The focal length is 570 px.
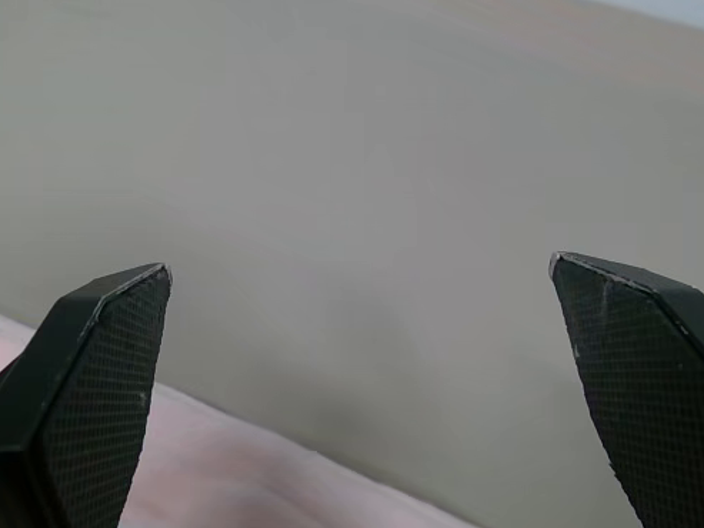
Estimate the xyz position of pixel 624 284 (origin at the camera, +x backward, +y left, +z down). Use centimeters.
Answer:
(-8.4, -3.9, 0.3)

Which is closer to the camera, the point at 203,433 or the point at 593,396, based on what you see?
the point at 593,396

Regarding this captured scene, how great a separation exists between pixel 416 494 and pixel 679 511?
7.3 centimetres

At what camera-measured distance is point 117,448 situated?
0.08 m

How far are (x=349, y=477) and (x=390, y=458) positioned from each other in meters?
0.01

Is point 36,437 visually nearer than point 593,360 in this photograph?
Yes

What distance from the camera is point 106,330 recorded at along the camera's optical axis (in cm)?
7.2

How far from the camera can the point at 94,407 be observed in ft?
0.23

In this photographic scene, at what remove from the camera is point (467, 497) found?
13.6 centimetres

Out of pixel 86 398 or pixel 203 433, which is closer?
pixel 86 398

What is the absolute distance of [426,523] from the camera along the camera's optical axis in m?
0.13

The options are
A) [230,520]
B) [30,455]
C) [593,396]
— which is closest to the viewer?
[30,455]

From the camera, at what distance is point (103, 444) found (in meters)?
0.07

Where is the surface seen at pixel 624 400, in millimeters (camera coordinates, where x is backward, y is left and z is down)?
(-84, -39, 19)

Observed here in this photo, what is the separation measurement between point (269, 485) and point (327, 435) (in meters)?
0.02

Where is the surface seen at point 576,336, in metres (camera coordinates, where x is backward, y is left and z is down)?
(-0.098, -0.038, 0.012)

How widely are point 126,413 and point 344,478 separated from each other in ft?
0.24

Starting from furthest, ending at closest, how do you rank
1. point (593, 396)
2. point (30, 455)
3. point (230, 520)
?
point (230, 520) → point (593, 396) → point (30, 455)

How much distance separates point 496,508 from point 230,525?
0.200 feet

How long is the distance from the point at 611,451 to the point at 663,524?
1.3 cm

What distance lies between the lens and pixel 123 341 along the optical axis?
78 mm

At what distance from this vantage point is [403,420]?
0.15 m

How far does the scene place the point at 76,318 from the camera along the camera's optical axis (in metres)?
0.07
